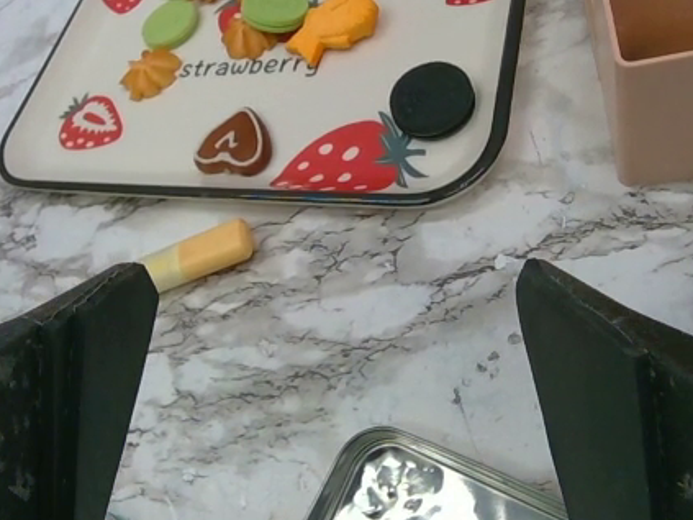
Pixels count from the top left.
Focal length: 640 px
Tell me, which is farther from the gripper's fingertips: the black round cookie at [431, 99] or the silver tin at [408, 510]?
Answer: the black round cookie
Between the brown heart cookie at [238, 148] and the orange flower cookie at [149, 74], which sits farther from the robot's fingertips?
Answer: the orange flower cookie
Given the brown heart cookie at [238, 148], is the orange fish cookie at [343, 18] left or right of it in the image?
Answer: right
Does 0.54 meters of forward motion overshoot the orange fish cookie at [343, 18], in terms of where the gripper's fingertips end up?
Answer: yes
